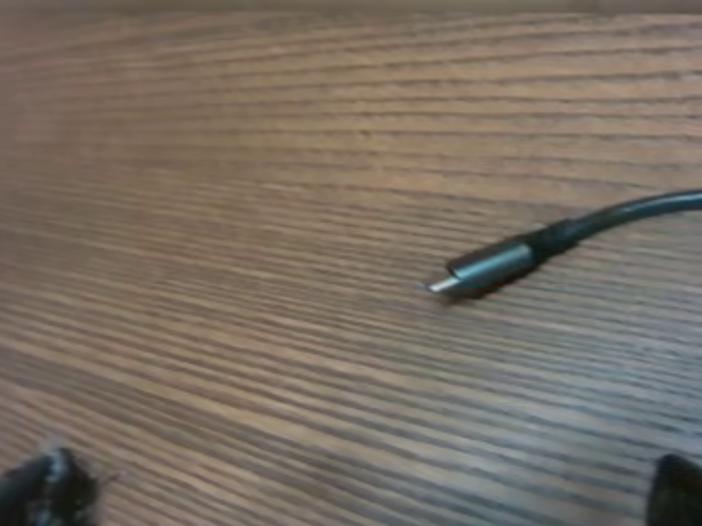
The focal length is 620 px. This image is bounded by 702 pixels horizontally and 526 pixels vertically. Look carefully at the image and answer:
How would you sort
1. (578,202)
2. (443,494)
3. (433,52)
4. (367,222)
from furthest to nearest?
(433,52), (367,222), (578,202), (443,494)

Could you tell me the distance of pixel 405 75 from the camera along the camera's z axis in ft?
0.725

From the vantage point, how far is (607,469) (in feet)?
0.470

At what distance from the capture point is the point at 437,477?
6.15 inches

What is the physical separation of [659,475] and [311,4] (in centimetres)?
22.2

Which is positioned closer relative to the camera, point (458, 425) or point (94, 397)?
point (458, 425)

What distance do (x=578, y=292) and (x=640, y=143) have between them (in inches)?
2.00

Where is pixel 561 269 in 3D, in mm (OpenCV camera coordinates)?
(58, 2, 169)

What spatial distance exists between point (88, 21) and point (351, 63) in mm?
156

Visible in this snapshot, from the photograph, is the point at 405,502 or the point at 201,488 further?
the point at 201,488

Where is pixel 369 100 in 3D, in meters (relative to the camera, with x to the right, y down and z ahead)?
(0.007, -0.059, 0.222)

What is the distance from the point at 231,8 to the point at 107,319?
146mm

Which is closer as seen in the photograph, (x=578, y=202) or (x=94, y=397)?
(x=578, y=202)

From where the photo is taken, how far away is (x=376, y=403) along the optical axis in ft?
0.559

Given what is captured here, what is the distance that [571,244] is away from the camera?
170 millimetres

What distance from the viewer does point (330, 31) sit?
245mm

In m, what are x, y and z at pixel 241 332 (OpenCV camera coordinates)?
(-0.034, 0.022, 0.196)

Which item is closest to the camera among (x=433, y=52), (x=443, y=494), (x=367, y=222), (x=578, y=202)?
(x=443, y=494)

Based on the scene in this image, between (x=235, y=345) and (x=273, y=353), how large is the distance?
0.014 m

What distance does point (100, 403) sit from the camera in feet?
0.666

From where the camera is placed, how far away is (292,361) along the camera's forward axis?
0.185 m

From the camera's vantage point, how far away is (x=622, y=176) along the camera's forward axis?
175mm

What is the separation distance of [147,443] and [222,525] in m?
0.037
